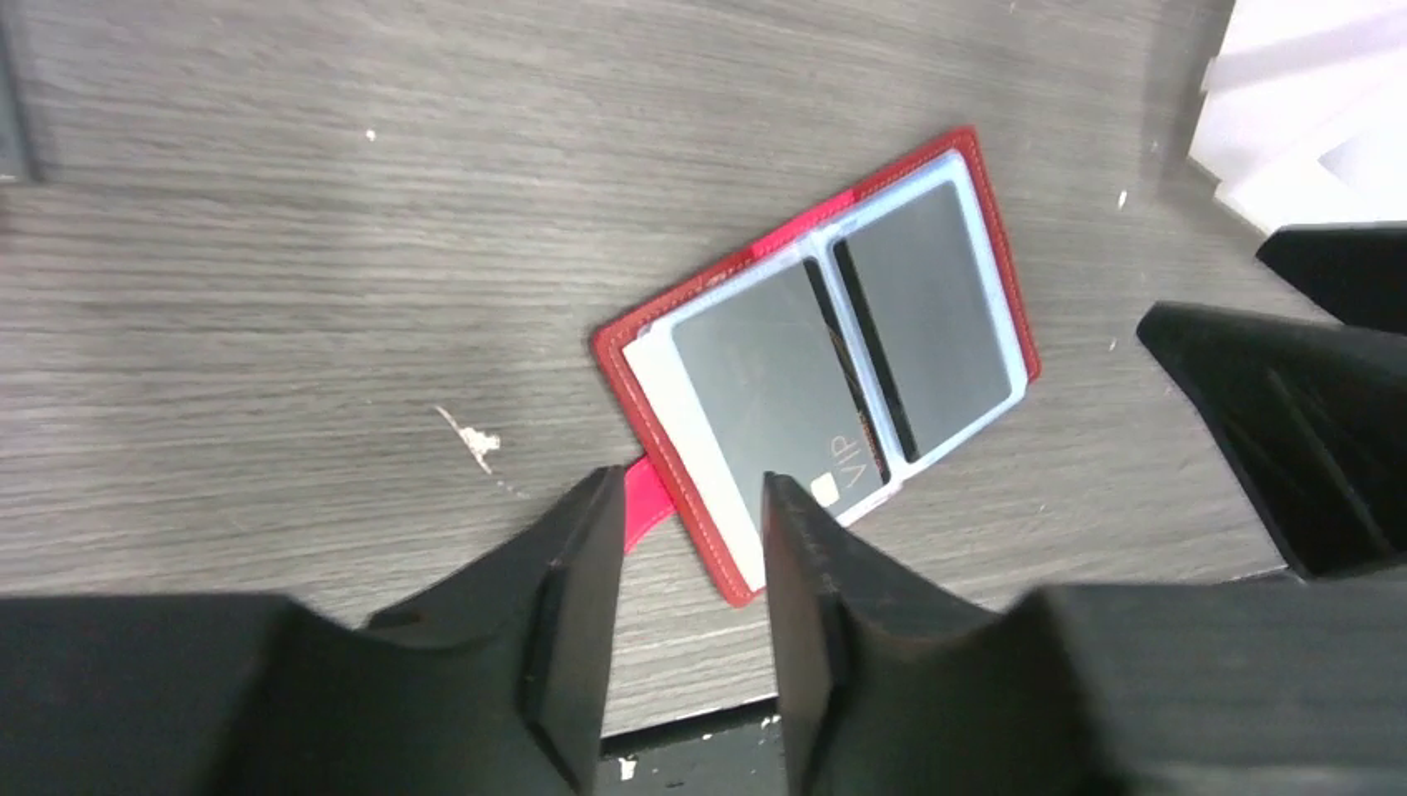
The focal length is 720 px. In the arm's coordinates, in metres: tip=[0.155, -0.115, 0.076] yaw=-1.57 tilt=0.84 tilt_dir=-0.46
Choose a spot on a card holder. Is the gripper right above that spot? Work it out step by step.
Card holder: at (851, 327)
Where the gripper would land: (585, 431)
Error right in the picture: about 0.088 m
Error up in the picture: about 0.030 m
Picture right, in the arm's axes = (cos(yaw), sin(yaw)) = (cos(-1.57), sin(-1.57)) = (0.001, -1.000)
Picture up, in the arm's axes = (-sin(yaw), cos(yaw)) = (1.000, 0.001)
Move = error right * picture right + error up * picture up = 0.088 * (0.001, -1.000) + 0.030 * (1.000, 0.001) = (0.030, -0.088) m
Goal = tip + move = (0.155, -0.115) + (0.030, -0.088) = (0.185, -0.203) m
Distance to move = sqrt(0.030^2 + (-0.088)^2) = 0.093 m
Lined up (within 0.02 m)? 0.093 >= 0.02, so no
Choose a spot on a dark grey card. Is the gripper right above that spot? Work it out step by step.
Dark grey card: at (759, 352)
Where the gripper would land: (585, 431)
Error right in the picture: about 0.053 m
Error up in the picture: about 0.023 m
Picture right, in the arm's axes = (cos(yaw), sin(yaw)) = (cos(-1.57), sin(-1.57)) = (0.001, -1.000)
Picture up, in the arm's axes = (-sin(yaw), cos(yaw)) = (1.000, 0.001)
Move = error right * picture right + error up * picture up = 0.053 * (0.001, -1.000) + 0.023 * (1.000, 0.001) = (0.023, -0.053) m
Goal = tip + move = (0.155, -0.115) + (0.023, -0.053) = (0.178, -0.168) m
Distance to move = sqrt(0.023^2 + (-0.053)^2) = 0.058 m
Lined up (within 0.02 m)? 0.058 >= 0.02, so no
